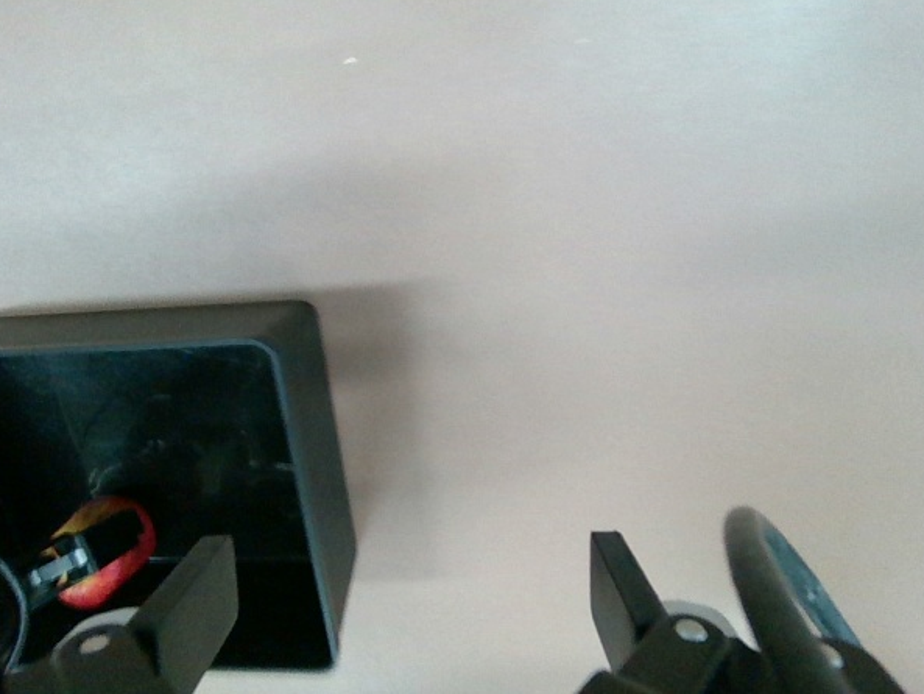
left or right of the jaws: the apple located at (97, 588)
Left

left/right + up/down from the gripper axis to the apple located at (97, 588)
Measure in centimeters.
23.6 cm to the left, then 15.6 cm down

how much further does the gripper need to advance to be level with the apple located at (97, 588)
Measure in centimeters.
Roughly 24.1 cm

